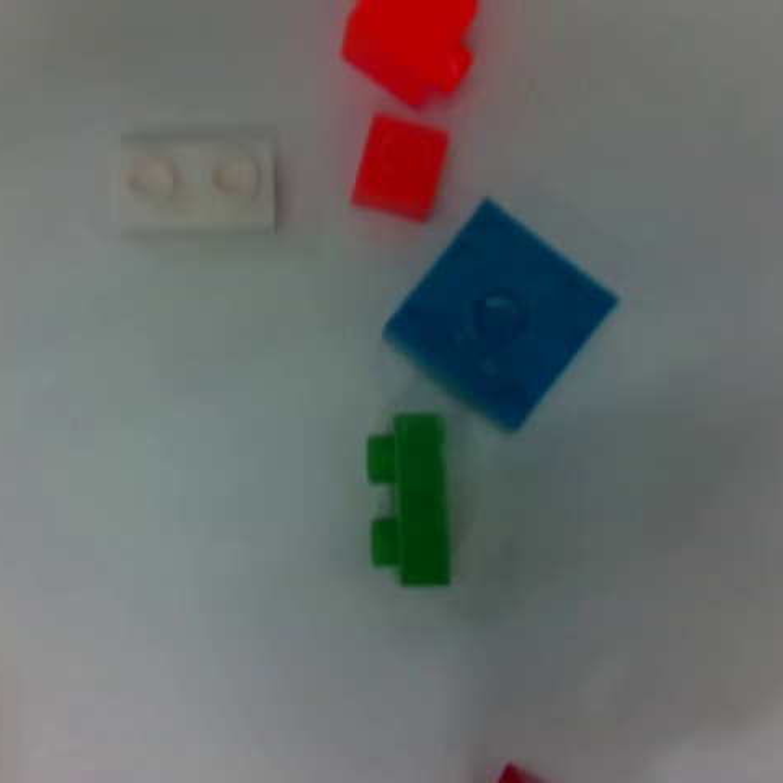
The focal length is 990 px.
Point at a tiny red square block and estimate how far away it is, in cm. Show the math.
Pixel: (402, 163)
Opposite edges: (389, 211), (413, 123)
Span in the image = sqrt((413 - 389)**2 + (211 - 123)**2) = 91 px
True span ~ 1.7 cm
Depth = focal length * true span / span in the image = 990 * 1.7 / 91 = 18.5 cm
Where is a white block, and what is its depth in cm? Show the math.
Pixel: (173, 183)
Opposite edges: (111, 183), (274, 183)
Span in the image = 274 - 111 = 163 px
True span ~ 3.2 cm
Depth = focal length * true span / span in the image = 990 * 3.2 / 163 = 19.4 cm
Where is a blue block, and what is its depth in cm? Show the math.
Pixel: (499, 317)
Opposite edges: (446, 384), (550, 250)
Span in the image = sqrt((550 - 446)**2 + (384 - 250)**2) = 170 px
True span ~ 3.3 cm
Depth = focal length * true span / span in the image = 990 * 3.3 / 170 = 19.2 cm
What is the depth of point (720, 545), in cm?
19.4
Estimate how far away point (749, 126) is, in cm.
20.1
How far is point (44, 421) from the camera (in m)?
0.193
